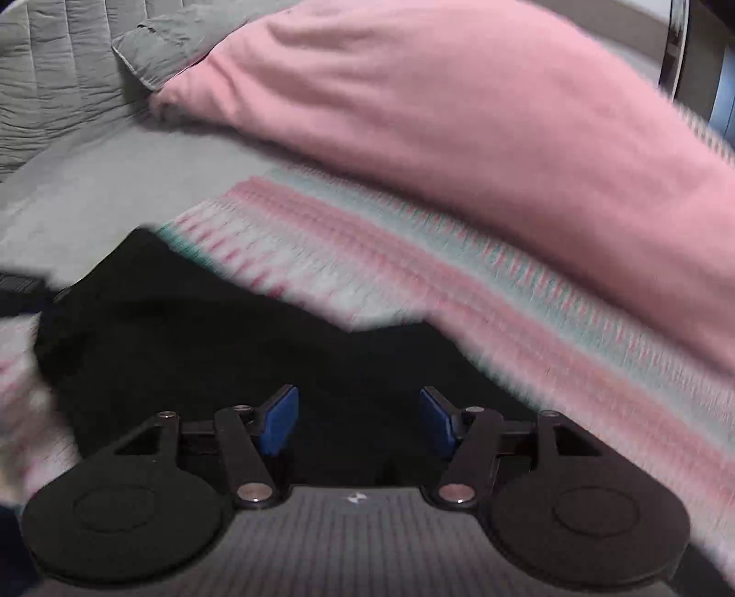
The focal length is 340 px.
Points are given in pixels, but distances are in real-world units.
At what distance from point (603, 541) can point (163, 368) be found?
0.25m

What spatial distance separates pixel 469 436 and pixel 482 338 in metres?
0.18

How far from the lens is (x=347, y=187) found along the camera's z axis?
382 mm

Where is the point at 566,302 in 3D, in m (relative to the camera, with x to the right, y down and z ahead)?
(0.192, -0.008, 0.275)

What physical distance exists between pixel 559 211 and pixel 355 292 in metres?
0.20

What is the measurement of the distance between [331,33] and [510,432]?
0.49 metres

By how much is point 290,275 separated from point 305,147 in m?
0.20

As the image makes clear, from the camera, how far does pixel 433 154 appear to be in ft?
1.00

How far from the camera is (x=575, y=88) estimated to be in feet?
0.74

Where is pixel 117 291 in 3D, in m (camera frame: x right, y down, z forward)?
(-0.218, -0.018, 0.255)

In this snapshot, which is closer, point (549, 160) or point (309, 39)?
point (549, 160)

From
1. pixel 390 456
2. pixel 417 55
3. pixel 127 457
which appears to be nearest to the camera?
pixel 127 457

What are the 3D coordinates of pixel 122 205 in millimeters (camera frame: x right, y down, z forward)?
(-321, -146, 370)

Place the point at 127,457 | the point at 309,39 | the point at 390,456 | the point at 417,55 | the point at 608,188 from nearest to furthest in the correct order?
the point at 127,457 < the point at 390,456 < the point at 608,188 < the point at 417,55 < the point at 309,39

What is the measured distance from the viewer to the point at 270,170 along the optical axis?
41.5cm

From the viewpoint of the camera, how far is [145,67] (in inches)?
20.75

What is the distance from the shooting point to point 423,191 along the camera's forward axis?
0.33m

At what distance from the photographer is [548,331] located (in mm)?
254

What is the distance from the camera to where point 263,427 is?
89 mm

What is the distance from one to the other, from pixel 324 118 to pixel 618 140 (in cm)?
32.4

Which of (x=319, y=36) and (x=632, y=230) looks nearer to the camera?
(x=632, y=230)

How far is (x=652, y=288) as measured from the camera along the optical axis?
220 mm
